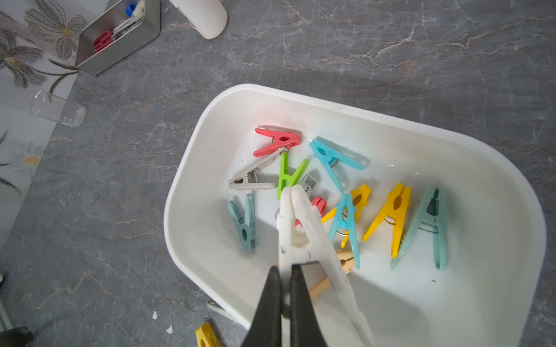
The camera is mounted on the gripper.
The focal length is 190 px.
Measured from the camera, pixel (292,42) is 249 millimeters away.
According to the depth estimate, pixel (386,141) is 149 millimeters from the camera.
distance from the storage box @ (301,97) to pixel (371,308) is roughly 174 millimeters
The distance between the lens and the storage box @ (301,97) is 155 millimeters.
